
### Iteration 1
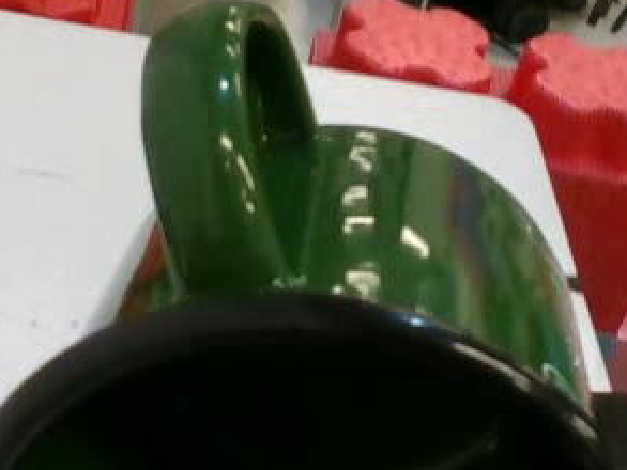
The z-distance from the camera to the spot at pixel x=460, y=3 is 228.1 centimeters.
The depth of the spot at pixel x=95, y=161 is 71.7 centimeters.

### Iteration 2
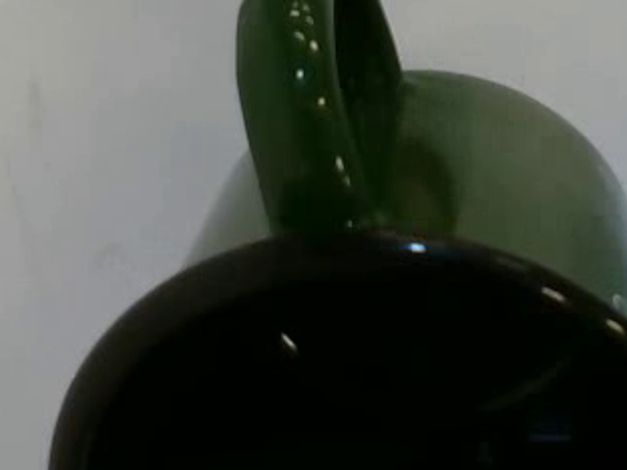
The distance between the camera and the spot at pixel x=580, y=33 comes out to 26.3 centimeters.
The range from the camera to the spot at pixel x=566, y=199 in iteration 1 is 102.8 centimeters.
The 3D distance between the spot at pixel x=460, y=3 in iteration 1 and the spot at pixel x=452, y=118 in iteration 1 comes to 148.7 centimeters.
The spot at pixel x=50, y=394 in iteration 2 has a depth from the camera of 29.7 centimeters.
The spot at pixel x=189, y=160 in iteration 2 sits 29.2 centimeters from the camera.
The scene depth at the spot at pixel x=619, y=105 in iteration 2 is 25.8 centimeters.
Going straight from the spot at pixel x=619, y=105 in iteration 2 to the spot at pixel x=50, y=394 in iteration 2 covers 14.9 centimeters.
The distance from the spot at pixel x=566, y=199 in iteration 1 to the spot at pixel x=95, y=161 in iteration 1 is 44.7 centimeters.
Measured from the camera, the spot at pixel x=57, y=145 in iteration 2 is 30.5 centimeters away.
